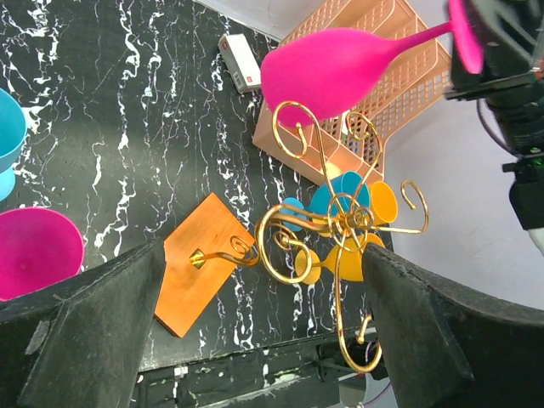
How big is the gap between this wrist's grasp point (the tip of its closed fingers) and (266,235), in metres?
0.508

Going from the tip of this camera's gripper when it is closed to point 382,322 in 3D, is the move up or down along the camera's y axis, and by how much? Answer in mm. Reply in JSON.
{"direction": "down", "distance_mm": 24}

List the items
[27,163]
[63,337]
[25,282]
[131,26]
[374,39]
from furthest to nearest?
[131,26]
[27,163]
[25,282]
[374,39]
[63,337]

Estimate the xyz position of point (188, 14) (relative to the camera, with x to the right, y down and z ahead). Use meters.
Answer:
(-0.159, -0.392, 0.675)

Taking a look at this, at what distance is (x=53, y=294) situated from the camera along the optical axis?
3.37 inches

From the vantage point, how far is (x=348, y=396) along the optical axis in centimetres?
68.2

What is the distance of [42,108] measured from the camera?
0.466 meters

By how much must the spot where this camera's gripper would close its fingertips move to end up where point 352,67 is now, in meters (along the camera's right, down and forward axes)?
(0.072, -0.132, 0.120)

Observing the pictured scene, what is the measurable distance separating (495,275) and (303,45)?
0.737 metres

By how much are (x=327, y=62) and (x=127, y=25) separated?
18.69 inches

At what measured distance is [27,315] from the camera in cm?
6.7

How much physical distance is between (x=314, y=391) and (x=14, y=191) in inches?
23.42

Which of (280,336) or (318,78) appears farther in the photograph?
(280,336)

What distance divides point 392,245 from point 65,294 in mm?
963

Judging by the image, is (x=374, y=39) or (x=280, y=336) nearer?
(x=374, y=39)

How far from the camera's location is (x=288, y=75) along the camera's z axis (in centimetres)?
29.0

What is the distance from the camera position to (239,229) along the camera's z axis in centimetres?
59.6

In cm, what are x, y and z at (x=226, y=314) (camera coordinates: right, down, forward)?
(-6.6, 18.3, 56.2)

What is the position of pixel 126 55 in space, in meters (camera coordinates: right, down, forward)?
(-0.239, -0.258, 0.566)

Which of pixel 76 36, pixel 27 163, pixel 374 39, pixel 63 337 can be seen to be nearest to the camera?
pixel 63 337

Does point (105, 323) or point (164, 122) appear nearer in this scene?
point (105, 323)

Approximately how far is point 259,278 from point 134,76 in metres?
0.418

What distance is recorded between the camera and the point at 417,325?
3.66 inches

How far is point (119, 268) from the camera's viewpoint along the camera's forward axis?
0.353 feet

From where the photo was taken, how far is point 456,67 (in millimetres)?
281

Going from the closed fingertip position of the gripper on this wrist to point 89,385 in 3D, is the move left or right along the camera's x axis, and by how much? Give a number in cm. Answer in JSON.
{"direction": "left", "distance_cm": 4.5}

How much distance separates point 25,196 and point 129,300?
0.417m
